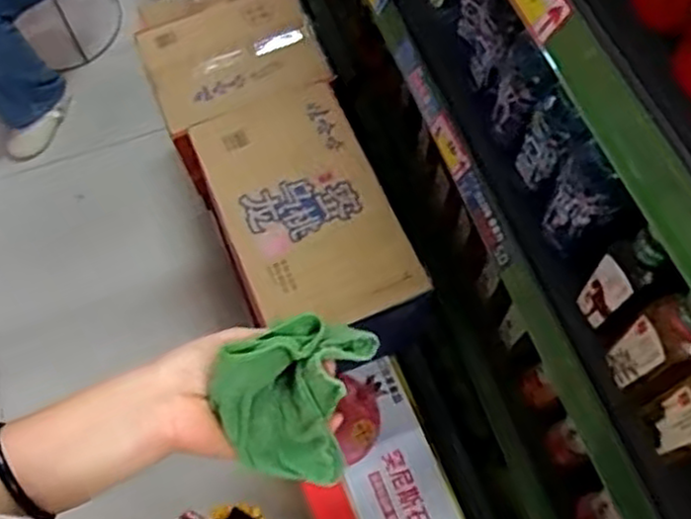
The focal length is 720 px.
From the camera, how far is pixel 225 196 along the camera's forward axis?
1.013 m

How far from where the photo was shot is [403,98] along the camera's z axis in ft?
4.009

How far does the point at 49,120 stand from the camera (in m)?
1.746

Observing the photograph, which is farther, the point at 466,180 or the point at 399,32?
the point at 399,32

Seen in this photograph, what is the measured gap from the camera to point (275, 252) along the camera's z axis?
99.2cm

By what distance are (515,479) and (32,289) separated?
3.943 ft

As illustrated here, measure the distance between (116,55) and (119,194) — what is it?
0.370m

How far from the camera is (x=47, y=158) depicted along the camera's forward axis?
175.9cm

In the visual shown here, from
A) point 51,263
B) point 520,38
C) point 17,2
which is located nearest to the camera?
point 520,38

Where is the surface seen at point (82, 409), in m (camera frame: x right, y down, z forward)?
(-0.165, 0.094, 0.451)

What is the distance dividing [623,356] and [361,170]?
44.9 centimetres

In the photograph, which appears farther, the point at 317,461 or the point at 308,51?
the point at 308,51

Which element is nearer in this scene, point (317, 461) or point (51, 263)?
point (317, 461)

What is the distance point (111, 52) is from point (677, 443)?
1.650 meters

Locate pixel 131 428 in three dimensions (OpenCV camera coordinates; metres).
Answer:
(-0.133, 0.105, 0.448)

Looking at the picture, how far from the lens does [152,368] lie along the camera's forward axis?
1.521 ft

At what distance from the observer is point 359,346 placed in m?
0.491

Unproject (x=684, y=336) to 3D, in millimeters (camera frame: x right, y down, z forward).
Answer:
(290, 66, 631)

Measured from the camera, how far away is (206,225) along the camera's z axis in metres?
1.673

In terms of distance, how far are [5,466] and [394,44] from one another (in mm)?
763

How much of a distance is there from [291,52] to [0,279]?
106.4cm

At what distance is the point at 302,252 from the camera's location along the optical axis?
0.989 m

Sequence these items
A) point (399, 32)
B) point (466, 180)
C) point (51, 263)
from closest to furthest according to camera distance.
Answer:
point (466, 180) → point (399, 32) → point (51, 263)
